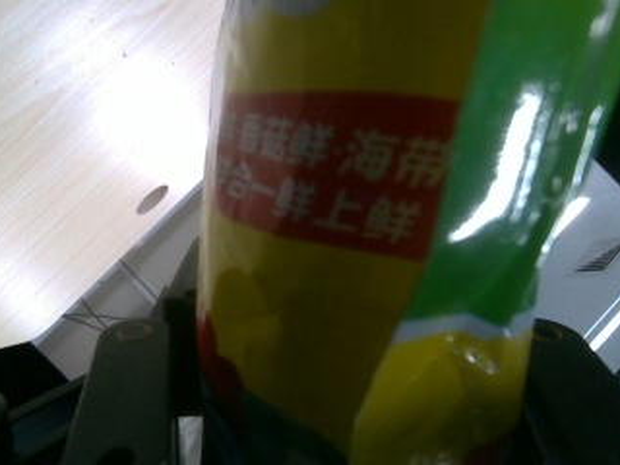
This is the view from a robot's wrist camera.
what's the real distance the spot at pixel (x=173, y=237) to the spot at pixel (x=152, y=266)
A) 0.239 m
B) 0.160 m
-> B
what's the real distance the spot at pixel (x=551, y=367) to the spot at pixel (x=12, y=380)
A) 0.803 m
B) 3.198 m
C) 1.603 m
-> C
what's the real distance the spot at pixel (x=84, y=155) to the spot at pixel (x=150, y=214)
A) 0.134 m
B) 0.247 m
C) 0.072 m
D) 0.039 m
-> B
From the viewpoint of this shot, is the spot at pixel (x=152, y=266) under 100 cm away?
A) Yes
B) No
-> B
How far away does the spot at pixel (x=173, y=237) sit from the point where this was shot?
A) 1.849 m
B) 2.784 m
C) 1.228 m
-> A
